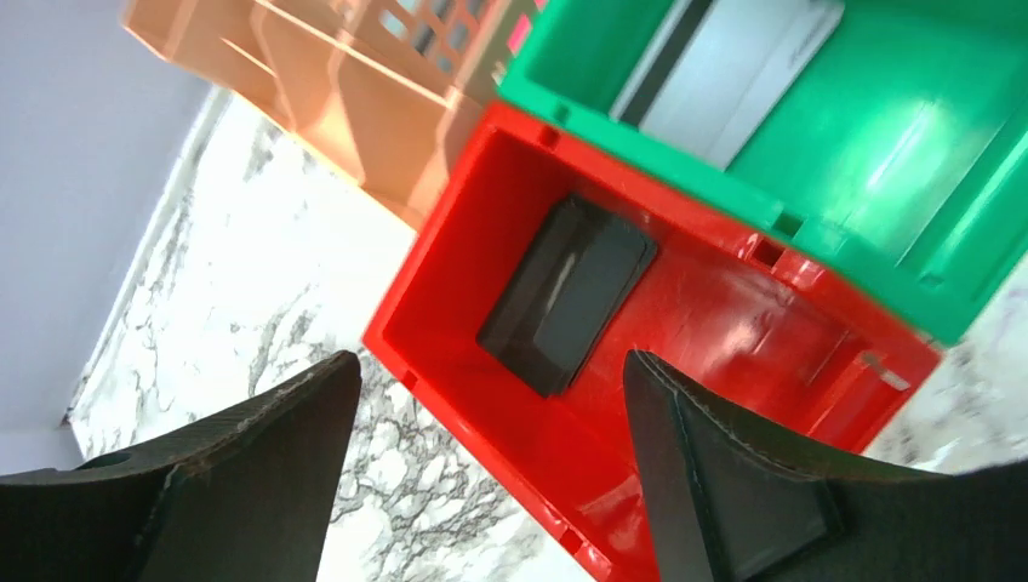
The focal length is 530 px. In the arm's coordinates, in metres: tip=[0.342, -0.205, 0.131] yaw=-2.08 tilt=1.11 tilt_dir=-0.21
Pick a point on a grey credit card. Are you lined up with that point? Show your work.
Grey credit card: pixel (734, 47)
Spot straight below the gripper: (628, 369)
Gap right in the picture ≈ 0.058 m
Gap up in the picture ≈ 0.145 m
Picture right, in the arm's axes = (cos(yaw), sin(yaw)) = (cos(-2.08), sin(-2.08)) = (-0.487, -0.873)
Picture up, in the arm's axes = (-sin(yaw), cos(yaw)) = (0.873, -0.487)
Move = gap right * picture right + gap up * picture up = 0.058 * (-0.487, -0.873) + 0.145 * (0.873, -0.487) = (0.098, -0.121) m
Target = tip + move = (0.342, -0.205) + (0.098, -0.121) = (0.440, -0.326) m
Distance to move = sqrt(0.098^2 + (-0.121)^2) = 0.156 m
Lined up (within 0.02 m)? 0.156 >= 0.02, so no
